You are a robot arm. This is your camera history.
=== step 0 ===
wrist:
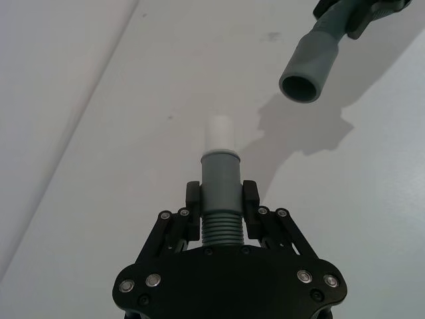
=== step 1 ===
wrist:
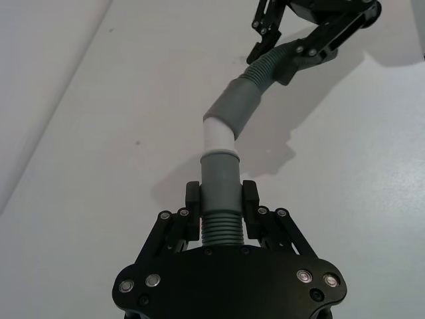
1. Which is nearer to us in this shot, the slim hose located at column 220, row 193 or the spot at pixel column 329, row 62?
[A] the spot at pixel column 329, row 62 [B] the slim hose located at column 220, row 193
B
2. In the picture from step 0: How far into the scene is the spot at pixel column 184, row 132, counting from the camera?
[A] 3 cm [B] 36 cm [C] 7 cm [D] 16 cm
B
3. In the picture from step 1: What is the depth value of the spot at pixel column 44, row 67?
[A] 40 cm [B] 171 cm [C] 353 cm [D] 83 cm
A
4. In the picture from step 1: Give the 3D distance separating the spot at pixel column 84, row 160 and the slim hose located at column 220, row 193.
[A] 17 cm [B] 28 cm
B
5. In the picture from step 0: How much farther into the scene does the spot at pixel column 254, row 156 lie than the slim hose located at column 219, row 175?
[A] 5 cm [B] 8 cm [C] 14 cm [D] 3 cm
C
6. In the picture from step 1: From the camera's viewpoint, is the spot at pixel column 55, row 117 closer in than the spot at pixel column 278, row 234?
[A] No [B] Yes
A
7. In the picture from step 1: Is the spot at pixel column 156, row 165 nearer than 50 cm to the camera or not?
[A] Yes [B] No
A
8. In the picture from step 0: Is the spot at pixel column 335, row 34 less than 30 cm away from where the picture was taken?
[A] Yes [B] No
A
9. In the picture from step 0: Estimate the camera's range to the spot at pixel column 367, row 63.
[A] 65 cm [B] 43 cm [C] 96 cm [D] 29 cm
D
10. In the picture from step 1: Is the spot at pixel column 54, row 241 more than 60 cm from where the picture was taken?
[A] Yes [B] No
B
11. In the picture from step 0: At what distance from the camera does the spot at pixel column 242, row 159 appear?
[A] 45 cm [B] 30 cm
B
